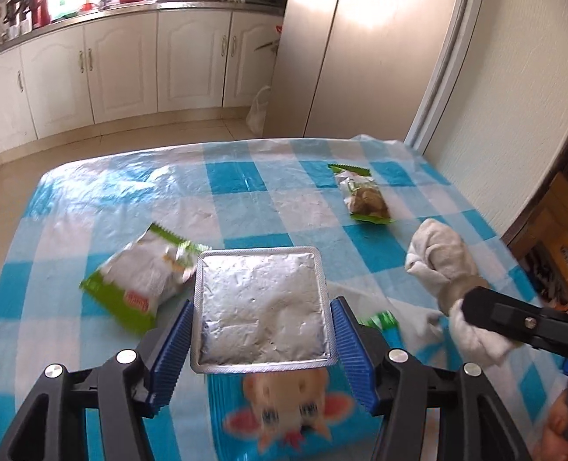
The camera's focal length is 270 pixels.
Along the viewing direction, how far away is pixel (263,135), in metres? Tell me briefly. Roughly 1.401 m.
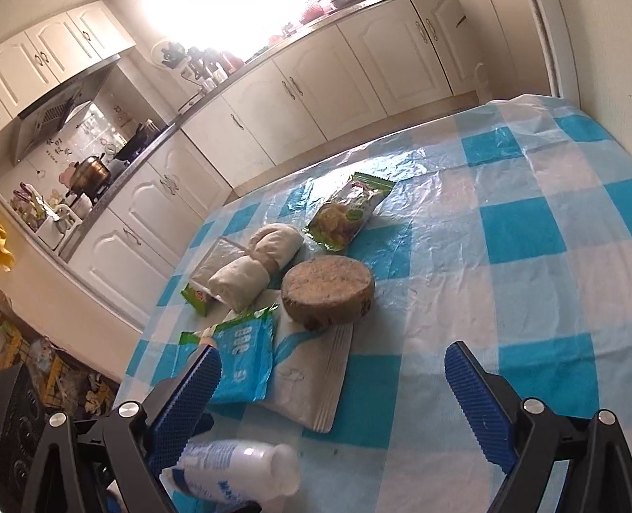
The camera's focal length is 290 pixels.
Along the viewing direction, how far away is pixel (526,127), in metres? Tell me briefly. Roughly 0.214 m.
